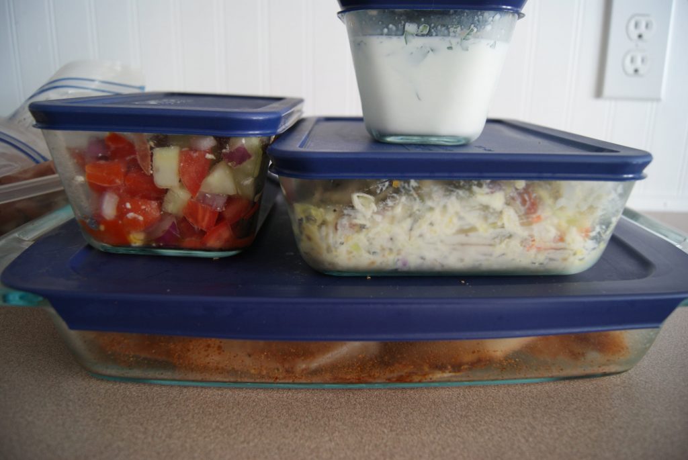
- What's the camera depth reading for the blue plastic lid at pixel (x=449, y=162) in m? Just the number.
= 0.310
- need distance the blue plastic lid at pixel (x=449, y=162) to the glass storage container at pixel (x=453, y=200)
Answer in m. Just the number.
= 0.024
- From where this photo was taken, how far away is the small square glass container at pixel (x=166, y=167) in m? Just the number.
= 0.339
